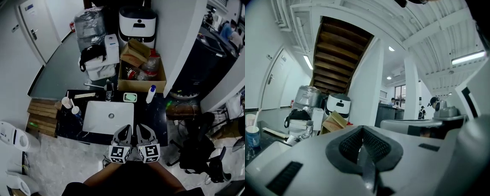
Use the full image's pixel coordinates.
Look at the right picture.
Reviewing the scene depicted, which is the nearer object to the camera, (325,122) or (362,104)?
(325,122)

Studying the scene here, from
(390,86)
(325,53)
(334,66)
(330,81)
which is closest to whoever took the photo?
(325,53)

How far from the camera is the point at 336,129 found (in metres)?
0.895

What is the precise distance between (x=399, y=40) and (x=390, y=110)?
1547 mm

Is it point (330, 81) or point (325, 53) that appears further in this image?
point (330, 81)

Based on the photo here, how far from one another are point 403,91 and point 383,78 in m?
2.656

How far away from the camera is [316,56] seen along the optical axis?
118.0cm

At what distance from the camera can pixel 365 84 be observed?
118.7cm

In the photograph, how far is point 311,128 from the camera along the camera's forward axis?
0.296 m

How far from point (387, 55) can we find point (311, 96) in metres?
5.195

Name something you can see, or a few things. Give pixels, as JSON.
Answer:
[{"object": "blue-banded cup", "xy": [251, 136]}]

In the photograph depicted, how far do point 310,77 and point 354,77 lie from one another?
12.166 ft

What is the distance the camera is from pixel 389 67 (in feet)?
17.517

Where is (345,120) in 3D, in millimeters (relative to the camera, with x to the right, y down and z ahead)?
(-392, 421, 1093)

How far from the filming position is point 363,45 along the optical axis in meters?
1.339

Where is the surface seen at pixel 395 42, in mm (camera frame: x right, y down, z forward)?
(639, -1214, 1083)

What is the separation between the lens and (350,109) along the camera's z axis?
5.393ft

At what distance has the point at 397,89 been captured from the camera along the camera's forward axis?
283.83 inches
